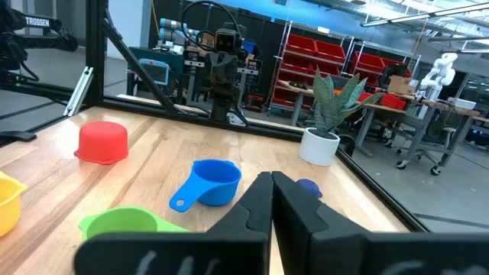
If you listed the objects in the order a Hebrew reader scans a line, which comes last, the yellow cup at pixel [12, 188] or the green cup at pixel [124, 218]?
The yellow cup
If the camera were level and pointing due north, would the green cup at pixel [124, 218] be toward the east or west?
West
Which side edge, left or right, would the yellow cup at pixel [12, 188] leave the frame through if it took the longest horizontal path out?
Right
